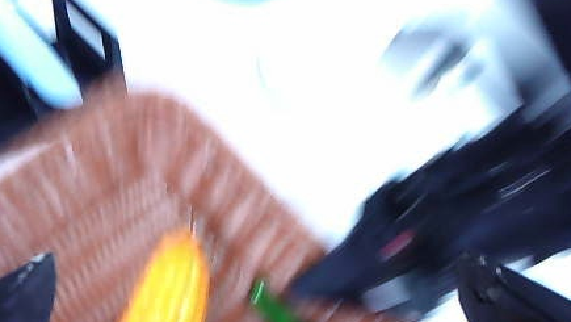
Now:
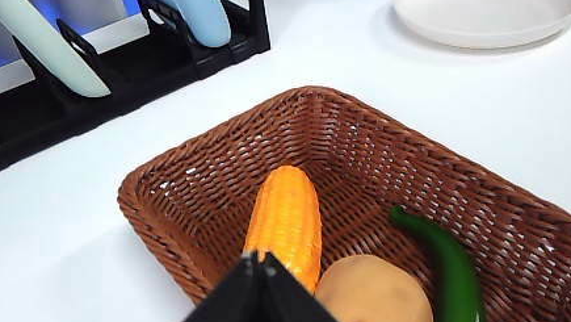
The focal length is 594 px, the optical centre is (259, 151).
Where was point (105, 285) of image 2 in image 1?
out of view
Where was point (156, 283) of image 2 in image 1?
out of view
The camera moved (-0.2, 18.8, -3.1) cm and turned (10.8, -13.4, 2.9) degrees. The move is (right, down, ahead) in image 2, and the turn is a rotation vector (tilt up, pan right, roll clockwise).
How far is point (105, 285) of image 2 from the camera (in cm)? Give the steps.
In image 1: out of view, so can't triangulate
Estimated depth ≈ 44.5 cm
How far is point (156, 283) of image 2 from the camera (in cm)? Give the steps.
In image 1: out of view, so can't triangulate
Estimated depth ≈ 44.0 cm
